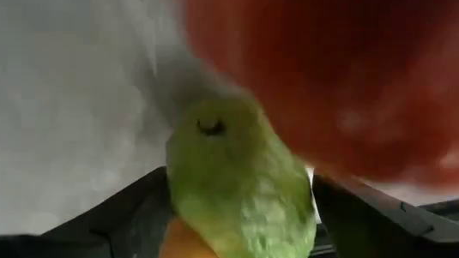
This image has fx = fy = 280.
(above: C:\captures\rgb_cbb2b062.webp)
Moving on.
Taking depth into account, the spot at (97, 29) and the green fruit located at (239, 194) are 7 centimeters apart.
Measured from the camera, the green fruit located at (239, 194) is 9 centimeters away.
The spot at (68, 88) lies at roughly 10 centimeters from the camera.
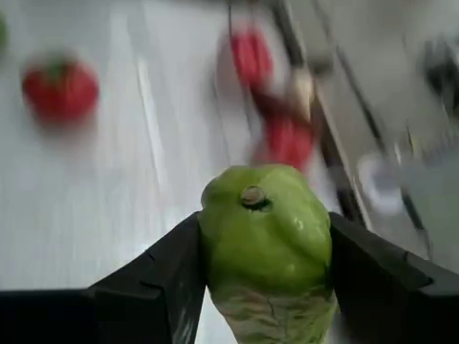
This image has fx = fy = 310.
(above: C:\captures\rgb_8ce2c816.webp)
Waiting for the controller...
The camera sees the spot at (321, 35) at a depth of 227 centimeters.
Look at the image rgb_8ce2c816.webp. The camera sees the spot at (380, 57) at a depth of 245 centimeters.
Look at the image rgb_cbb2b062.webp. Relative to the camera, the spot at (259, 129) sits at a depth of 9 centimeters.
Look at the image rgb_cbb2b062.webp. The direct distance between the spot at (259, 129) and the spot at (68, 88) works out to 7 centimeters.
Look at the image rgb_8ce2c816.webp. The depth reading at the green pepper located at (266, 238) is 8 centimeters.
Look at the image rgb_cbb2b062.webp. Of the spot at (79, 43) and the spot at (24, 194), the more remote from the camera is the spot at (24, 194).
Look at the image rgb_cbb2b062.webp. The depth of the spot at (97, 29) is 8 centimeters.
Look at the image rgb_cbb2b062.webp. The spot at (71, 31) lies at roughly 8 centimeters from the camera.
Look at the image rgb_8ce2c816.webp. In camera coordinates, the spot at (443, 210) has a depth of 190 centimeters.
